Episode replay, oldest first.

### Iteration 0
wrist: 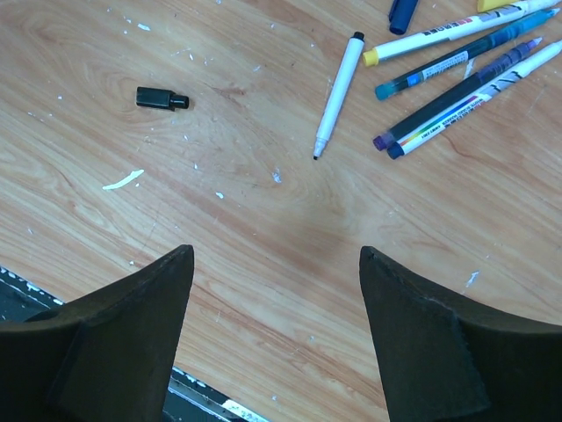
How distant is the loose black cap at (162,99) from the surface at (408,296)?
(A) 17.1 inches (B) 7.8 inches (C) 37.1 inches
B
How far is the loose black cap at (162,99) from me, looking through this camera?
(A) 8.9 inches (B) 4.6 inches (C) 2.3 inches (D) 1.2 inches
A

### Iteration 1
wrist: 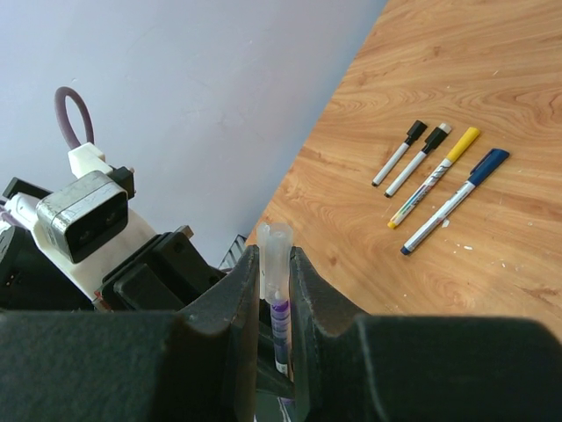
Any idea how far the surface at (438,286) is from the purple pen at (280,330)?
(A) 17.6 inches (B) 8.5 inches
B
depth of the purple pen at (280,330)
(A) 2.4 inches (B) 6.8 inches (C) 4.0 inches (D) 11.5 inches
B
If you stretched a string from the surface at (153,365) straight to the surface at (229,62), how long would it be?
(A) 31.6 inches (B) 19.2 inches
A
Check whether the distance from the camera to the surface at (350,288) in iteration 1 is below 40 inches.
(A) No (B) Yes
B
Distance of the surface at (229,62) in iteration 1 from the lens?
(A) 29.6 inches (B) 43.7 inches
A
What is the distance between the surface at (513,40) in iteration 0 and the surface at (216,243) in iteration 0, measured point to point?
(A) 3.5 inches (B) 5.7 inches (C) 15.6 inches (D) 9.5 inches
D
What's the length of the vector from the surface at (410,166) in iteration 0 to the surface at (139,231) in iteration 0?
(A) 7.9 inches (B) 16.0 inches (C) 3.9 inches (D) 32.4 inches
A
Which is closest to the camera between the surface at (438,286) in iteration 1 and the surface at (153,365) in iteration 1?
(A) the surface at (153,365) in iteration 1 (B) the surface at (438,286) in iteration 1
A
